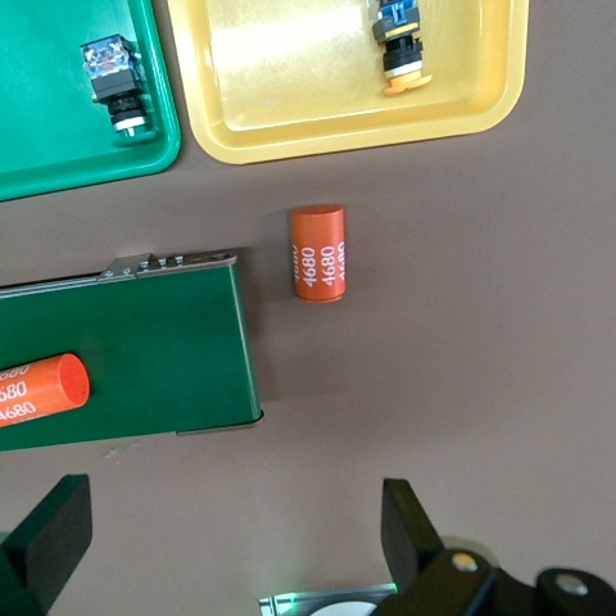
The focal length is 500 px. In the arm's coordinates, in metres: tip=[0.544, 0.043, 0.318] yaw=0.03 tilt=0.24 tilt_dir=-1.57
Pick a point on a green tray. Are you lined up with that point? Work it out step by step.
Green tray: pixel (158, 334)
Going straight down, the gripper lands at: (260, 254)
Offset right in the picture ≈ -0.087 m
Offset up in the picture ≈ -0.052 m
Picture right, in the arm's axes = (cos(yaw), sin(yaw)) = (cos(0.03), sin(0.03)) = (1.000, 0.030)
Picture up, in the arm's axes = (-sin(yaw), cos(yaw)) = (-0.030, 1.000)
Move = offset right × picture right + offset up × picture up = -0.087 × (1.000, 0.030) + (-0.052) × (-0.030, 1.000) = (-0.085, -0.055) m
Goal = tip + move = (0.544, 0.043) + (-0.085, -0.055) = (0.459, -0.012) m
Length of the move = √((-0.085)² + (-0.055)²) = 0.101 m
Lined up (within 0.02 m)? 0.101 ≥ 0.02, so no
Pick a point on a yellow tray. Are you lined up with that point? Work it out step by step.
Yellow tray: pixel (284, 77)
Going straight down, the gripper lands at: (260, 254)
Offset right in the picture ≈ 0.023 m
Offset up in the picture ≈ 0.151 m
Picture right, in the arm's axes = (cos(yaw), sin(yaw)) = (cos(0.03), sin(0.03)) = (1.000, 0.030)
Picture up, in the arm's axes = (-sin(yaw), cos(yaw)) = (-0.030, 1.000)
Move = offset right × picture right + offset up × picture up = 0.023 × (1.000, 0.030) + 0.151 × (-0.030, 1.000) = (0.018, 0.152) m
Goal = tip + move = (0.544, 0.043) + (0.018, 0.152) = (0.562, 0.195) m
Length of the move = √(0.018² + 0.152²) = 0.153 m
Lined up (within 0.02 m)? 0.153 ≥ 0.02, so no
